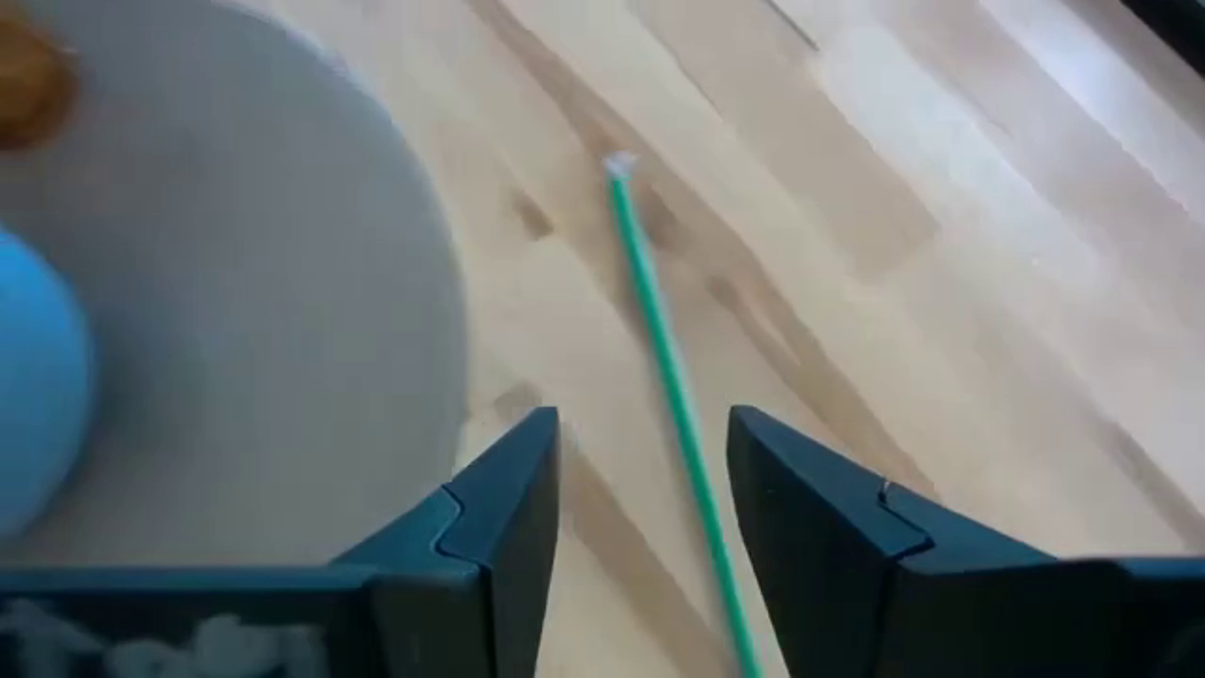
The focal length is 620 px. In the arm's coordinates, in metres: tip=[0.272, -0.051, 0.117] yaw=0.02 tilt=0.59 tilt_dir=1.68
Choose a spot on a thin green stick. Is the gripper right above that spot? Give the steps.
Thin green stick: pixel (678, 407)
Going straight down, the gripper lands at: (647, 462)
Offset right in the picture ≈ 0.012 m
Offset up in the picture ≈ 0.021 m
Picture right, in the arm's axes = (cos(yaw), sin(yaw)) = (cos(0.02), sin(0.02)) = (1.000, 0.020)
Picture up, in the arm's axes = (-sin(yaw), cos(yaw)) = (-0.020, 1.000)
Move = offset right × picture right + offset up × picture up = 0.012 × (1.000, 0.020) + 0.021 × (-0.020, 1.000) = (0.012, 0.021) m
New position = tip + move = (0.272, -0.051) + (0.012, 0.021) = (0.284, -0.030) m
Length of the move = √(0.012² + 0.021²) = 0.024 m
Lined up (within 0.02 m)? 0.024 ≥ 0.02, so no
